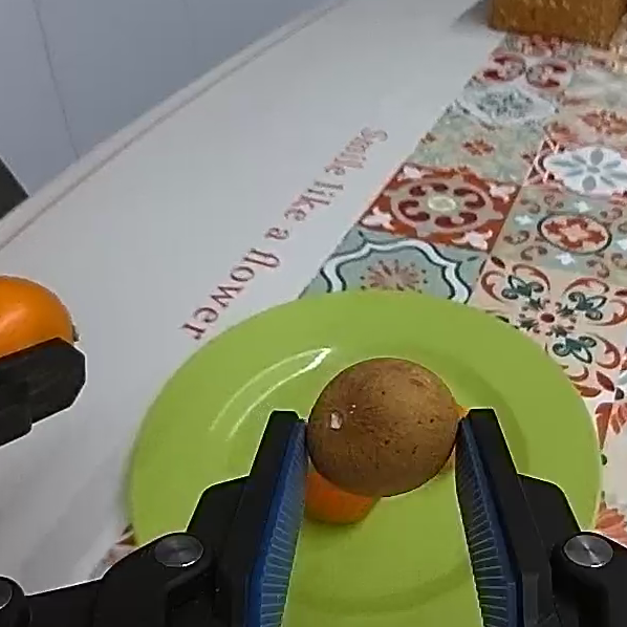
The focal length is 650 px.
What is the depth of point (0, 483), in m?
0.292
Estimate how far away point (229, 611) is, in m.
0.066
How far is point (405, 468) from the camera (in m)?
0.105
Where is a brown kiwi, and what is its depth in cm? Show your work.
Location: (386, 426)
Edge pixels: (351, 492), (415, 363)
Size in the image = √((415 - 351)² + (492 - 363)²) = 144 px
True size ≈ 2.5 cm
Distance = focal length × true size / size in the image = 650 × 2.5 / 144 = 11.3 cm
